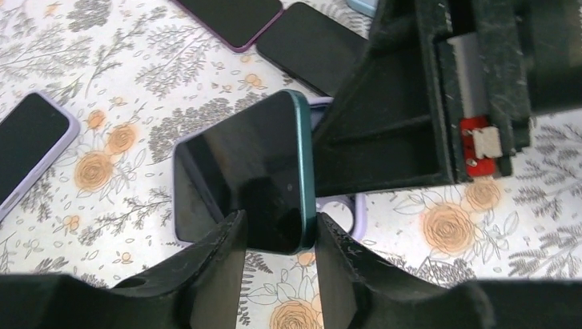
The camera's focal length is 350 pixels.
Question: depth of the teal phone @ column 259, row 173
(in metres) Just the number.
Answer: 0.161

Question: Estimate the real-world distance between the teal phone @ column 259, row 173 and pixel column 425, row 206. (in metres) Just the number.
Answer: 0.181

Question: So how far away from us is pixel column 472, row 174 in this picture (metres)? Just the number.
Answer: 0.117

Question: Estimate depth: pixel column 425, row 206. (in metres) Just the number.
Answer: 0.287

Question: Not the pixel distance, the real one: how far is pixel column 226, row 270 from pixel column 346, row 313 (metres)? Just the number.
Answer: 0.047

Question: Tell me how far into the scene pixel column 226, row 270 sits, measured from the camera. (in metres) Just the number.
Answer: 0.108

Question: Camera-to-pixel column 263, row 181 range (metres)? Just the number.
Answer: 0.159

